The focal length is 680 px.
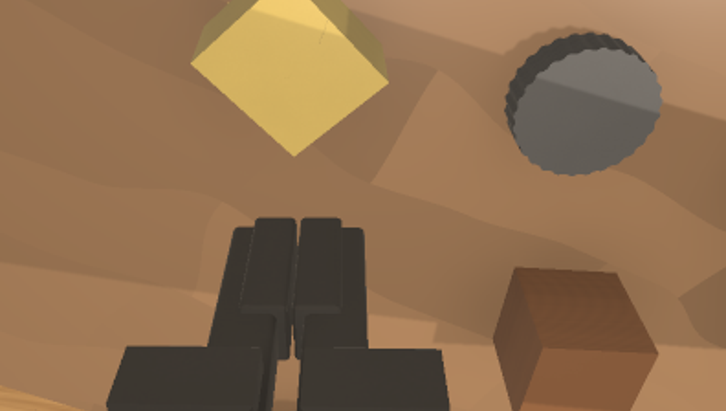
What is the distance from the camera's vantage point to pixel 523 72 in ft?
0.796

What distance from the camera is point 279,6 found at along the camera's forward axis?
7.74 inches

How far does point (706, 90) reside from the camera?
256mm

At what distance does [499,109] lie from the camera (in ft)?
0.841

